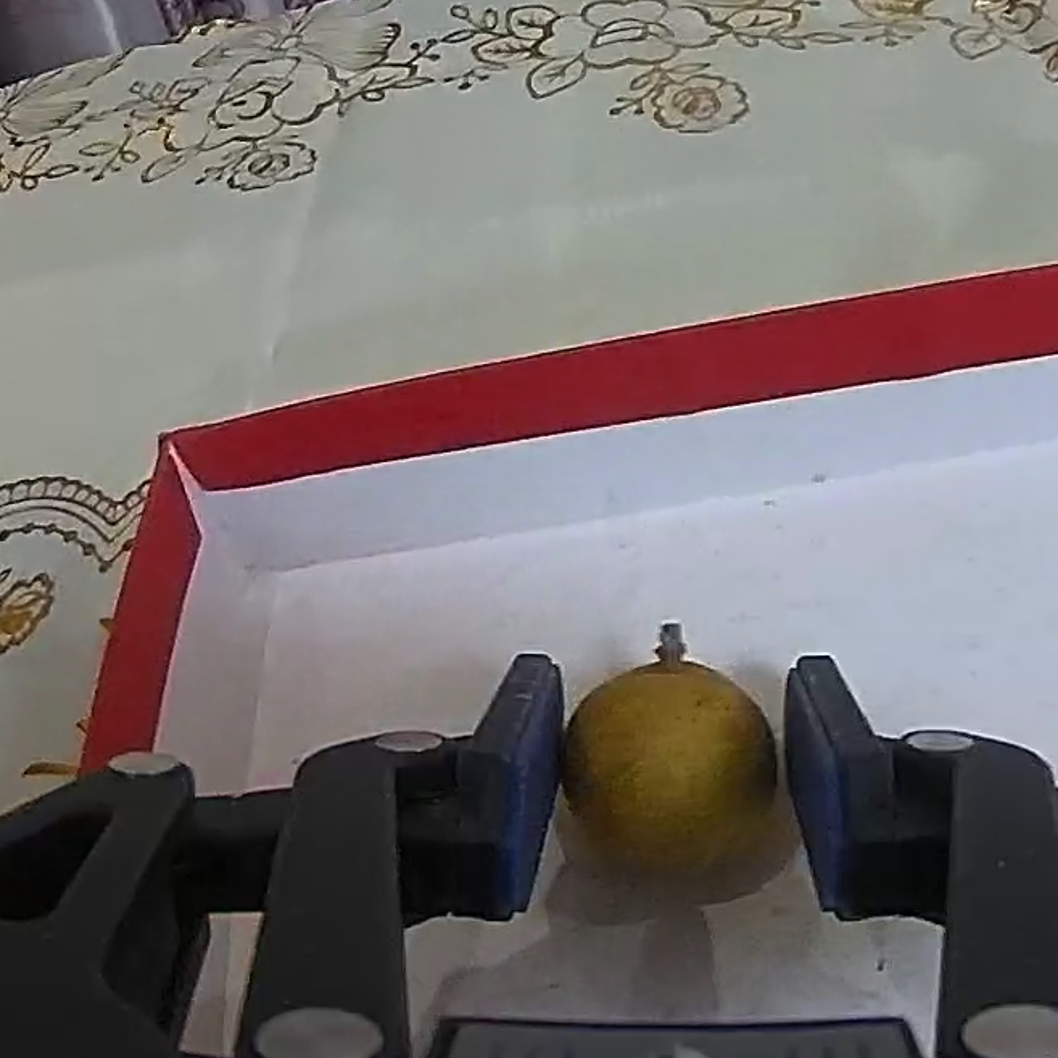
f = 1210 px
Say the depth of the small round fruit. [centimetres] 13.9 cm.
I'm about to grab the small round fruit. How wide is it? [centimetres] 2.8 cm.
